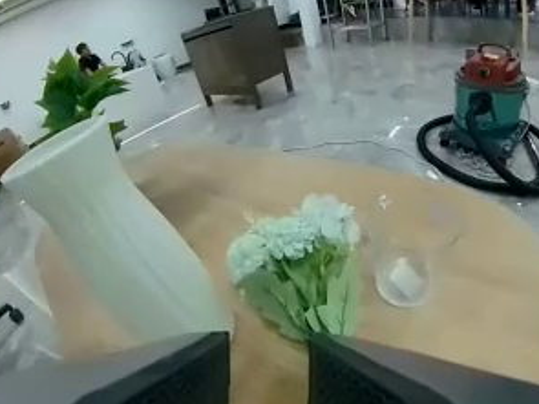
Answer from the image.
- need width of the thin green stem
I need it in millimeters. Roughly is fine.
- About 113 millimeters
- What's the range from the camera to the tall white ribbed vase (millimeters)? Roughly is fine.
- About 165 millimeters
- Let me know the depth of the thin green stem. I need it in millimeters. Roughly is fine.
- About 229 millimeters
